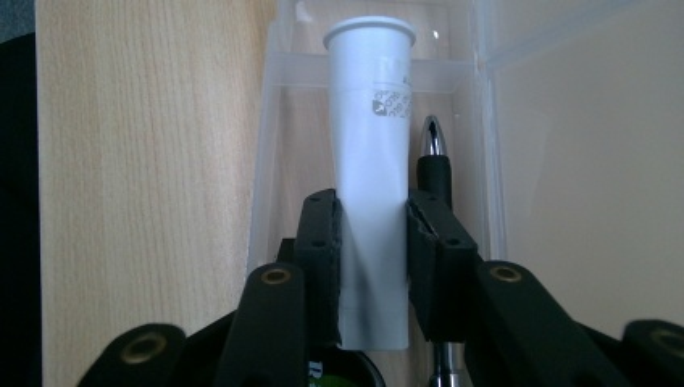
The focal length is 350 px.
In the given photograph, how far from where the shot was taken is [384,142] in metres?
0.094

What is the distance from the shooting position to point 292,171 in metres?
0.129

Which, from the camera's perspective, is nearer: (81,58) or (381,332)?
(381,332)

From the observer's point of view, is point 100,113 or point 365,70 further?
point 100,113

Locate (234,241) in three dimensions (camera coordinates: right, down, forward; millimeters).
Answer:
(-37, 17, 123)

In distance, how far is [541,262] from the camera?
125 mm

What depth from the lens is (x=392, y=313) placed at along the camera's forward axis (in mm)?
91

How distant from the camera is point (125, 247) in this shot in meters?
0.121

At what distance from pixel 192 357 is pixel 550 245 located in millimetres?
121

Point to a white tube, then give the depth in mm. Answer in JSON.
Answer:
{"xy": [370, 137], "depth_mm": 93}

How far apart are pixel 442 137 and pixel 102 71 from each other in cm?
13.2

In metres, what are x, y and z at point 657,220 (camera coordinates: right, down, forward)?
(0.117, 0.010, 0.129)

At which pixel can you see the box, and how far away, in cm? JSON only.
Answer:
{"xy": [270, 145], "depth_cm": 13.1}

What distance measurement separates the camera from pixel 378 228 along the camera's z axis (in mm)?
93

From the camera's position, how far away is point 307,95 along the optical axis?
13.5 centimetres

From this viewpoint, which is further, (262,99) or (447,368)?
(262,99)

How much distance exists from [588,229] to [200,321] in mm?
141

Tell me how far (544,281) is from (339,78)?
0.099m

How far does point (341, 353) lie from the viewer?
0.091m
